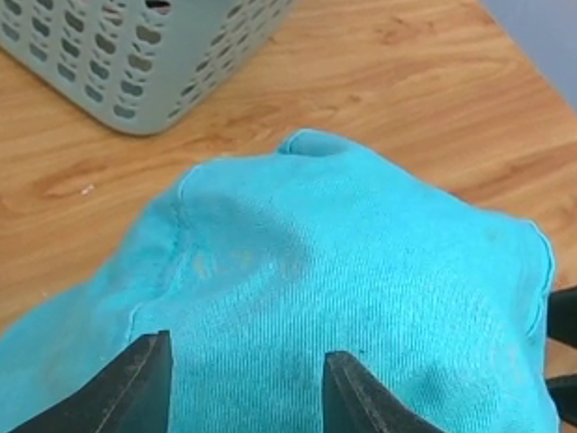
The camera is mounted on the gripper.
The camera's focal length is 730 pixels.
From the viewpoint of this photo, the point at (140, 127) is 47.7 centimetres away.
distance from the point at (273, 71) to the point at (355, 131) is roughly 8.1 centimetres
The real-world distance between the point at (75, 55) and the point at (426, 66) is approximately 36.2 centimetres.
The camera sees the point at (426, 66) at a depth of 69.5 centimetres.
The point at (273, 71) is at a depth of 59.4 centimetres.
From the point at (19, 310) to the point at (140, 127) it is 15.0 centimetres.
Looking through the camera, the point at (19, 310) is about 38.6 centimetres away.
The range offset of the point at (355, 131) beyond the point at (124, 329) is 40.8 centimetres.
